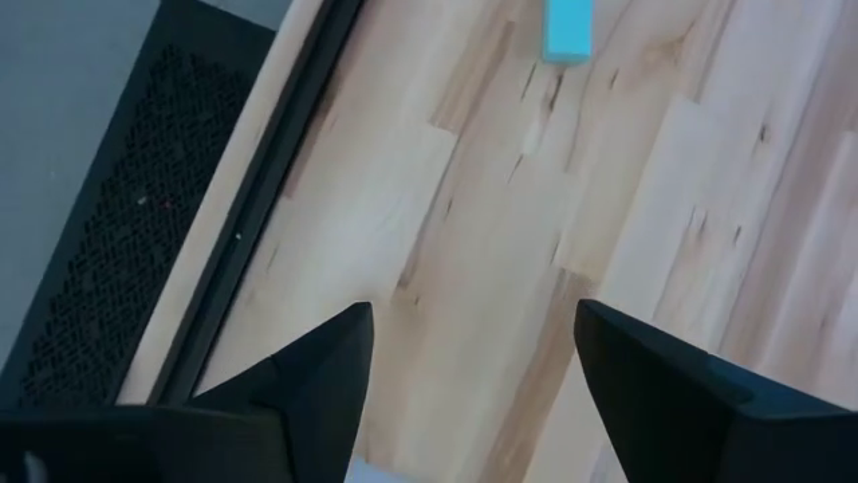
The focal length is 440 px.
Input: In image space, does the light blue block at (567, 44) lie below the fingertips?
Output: no
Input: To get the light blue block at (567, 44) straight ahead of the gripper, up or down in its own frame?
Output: up
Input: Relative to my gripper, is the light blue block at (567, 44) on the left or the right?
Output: right
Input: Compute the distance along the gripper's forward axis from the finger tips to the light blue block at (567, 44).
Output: approx. 22.9 cm
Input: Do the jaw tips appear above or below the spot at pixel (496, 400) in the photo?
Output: above
